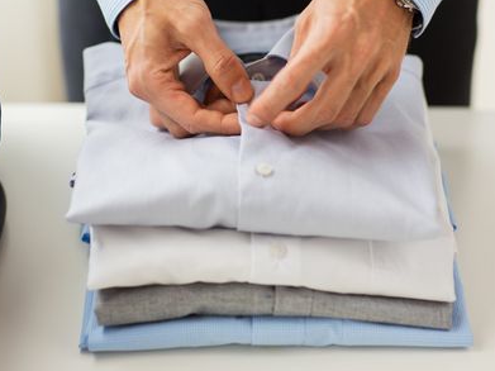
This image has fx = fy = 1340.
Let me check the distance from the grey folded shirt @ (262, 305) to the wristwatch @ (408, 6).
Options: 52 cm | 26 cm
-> 26 cm
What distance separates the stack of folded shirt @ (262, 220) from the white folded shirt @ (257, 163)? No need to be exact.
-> 4 cm.
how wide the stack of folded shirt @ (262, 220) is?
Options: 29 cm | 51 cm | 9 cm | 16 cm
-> 29 cm
